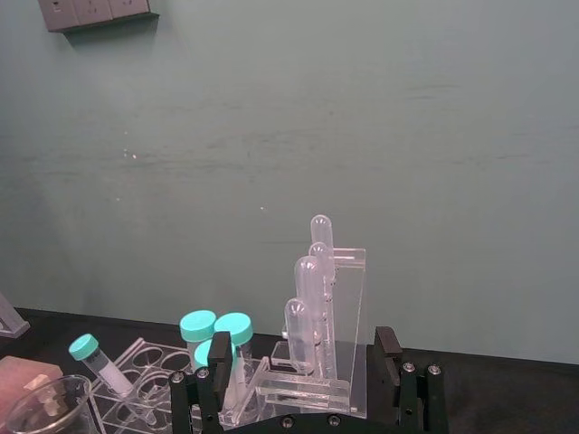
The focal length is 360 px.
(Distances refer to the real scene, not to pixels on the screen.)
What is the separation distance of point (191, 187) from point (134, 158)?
161 mm

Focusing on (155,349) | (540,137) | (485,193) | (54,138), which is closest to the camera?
(155,349)

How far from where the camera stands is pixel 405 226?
0.759m

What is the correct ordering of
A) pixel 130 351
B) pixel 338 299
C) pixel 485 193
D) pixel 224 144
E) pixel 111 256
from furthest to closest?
pixel 111 256 → pixel 224 144 → pixel 485 193 → pixel 130 351 → pixel 338 299

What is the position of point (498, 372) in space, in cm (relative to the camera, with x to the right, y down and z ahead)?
(23.3, 17.1, 38.9)

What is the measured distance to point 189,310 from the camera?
1.012 m

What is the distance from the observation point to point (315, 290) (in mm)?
185

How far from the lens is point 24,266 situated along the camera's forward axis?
1.125 m

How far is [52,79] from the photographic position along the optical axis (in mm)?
847

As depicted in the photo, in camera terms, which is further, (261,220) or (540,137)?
(261,220)

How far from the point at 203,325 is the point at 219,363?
19.5cm

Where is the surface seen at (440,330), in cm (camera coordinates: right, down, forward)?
(36.1, 26.7, 84.2)

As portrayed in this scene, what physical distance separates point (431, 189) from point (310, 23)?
0.396 m

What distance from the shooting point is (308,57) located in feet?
2.236

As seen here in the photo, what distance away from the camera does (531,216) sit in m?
0.685

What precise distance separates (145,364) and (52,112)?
2.538ft

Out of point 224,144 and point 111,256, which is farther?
point 111,256

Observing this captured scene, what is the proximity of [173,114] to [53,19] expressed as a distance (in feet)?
0.978

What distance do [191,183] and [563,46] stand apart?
759 mm

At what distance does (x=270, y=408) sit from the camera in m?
0.176

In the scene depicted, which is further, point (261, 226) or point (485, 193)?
point (261, 226)

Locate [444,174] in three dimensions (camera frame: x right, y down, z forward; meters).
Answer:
(0.307, -0.087, 0.697)

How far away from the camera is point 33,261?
1104 millimetres
